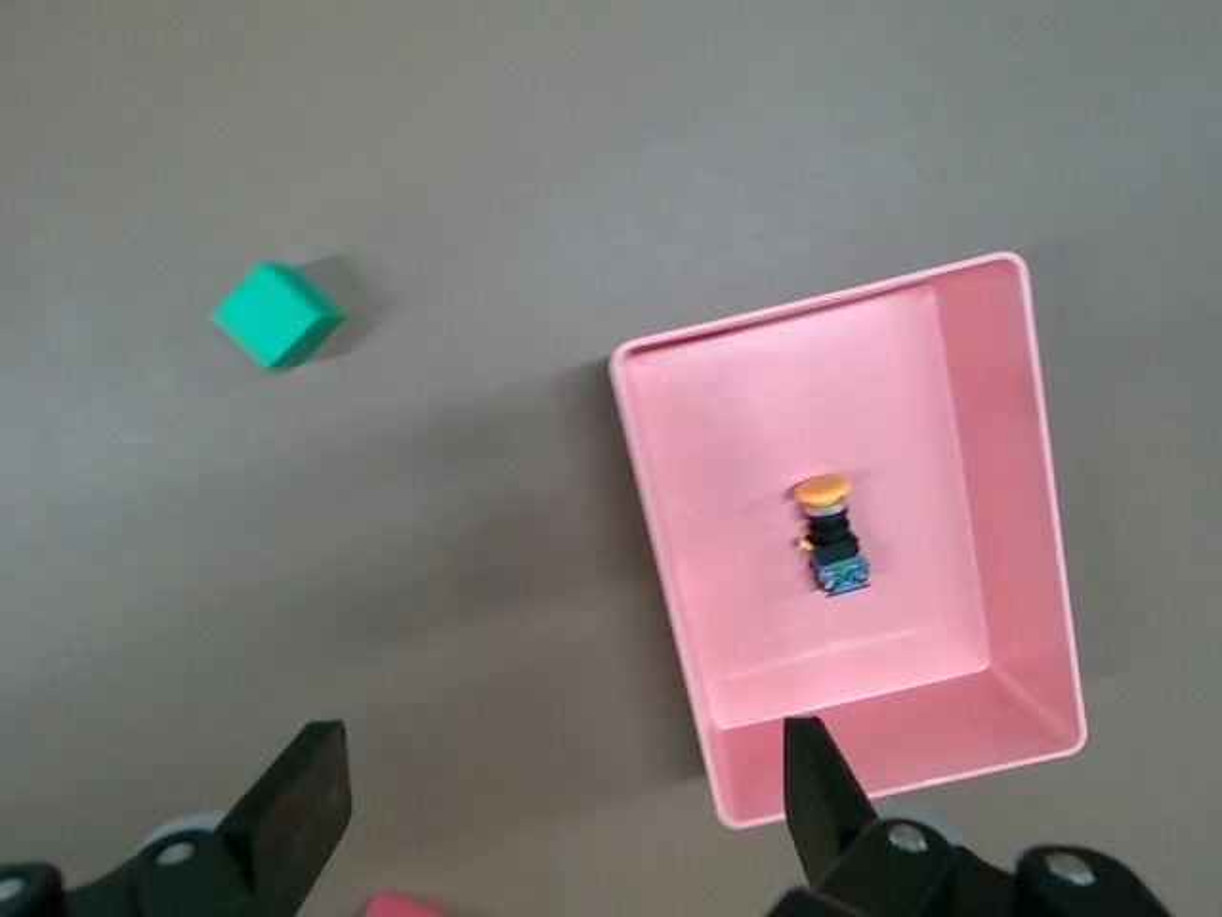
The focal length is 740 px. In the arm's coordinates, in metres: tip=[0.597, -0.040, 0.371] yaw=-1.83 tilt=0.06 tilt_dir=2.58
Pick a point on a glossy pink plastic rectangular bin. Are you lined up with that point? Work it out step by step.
Glossy pink plastic rectangular bin: at (898, 386)
Going straight down, the gripper lands at: (604, 455)
Error right in the image ≈ 0.209 m
Error up in the image ≈ 0.048 m
Image right, in the arm's axes = (cos(yaw), sin(yaw)) = (cos(-1.83), sin(-1.83)) = (-0.256, -0.967)
Image up, in the arm's axes = (-sin(yaw), cos(yaw)) = (0.967, -0.256)
Move = error right × image right + error up × image up = 0.209 × (-0.256, -0.967) + 0.048 × (0.967, -0.256) = (-0.007, -0.214) m
Goal = tip + move = (0.597, -0.040) + (-0.007, -0.214) = (0.590, -0.254) m
Length of the move = √((-0.007)² + (-0.214)²) = 0.214 m
Lined up (within 0.02 m)? 0.214 ≥ 0.02, so no
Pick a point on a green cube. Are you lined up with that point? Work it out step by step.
Green cube: at (277, 316)
Going straight down, the gripper lands at: (604, 455)
Error right in the image ≈ -0.202 m
Error up in the image ≈ 0.101 m
Image right, in the arm's axes = (cos(yaw), sin(yaw)) = (cos(-1.83), sin(-1.83)) = (-0.256, -0.967)
Image up, in the arm's axes = (-sin(yaw), cos(yaw)) = (0.967, -0.256)
Move = error right × image right + error up × image up = -0.202 × (-0.256, -0.967) + 0.101 × (0.967, -0.256) = (0.149, 0.169) m
Goal = tip + move = (0.597, -0.040) + (0.149, 0.169) = (0.746, 0.129) m
Length of the move = √(0.149² + 0.169²) = 0.225 m
Lined up (within 0.02 m)? 0.225 ≥ 0.02, so no
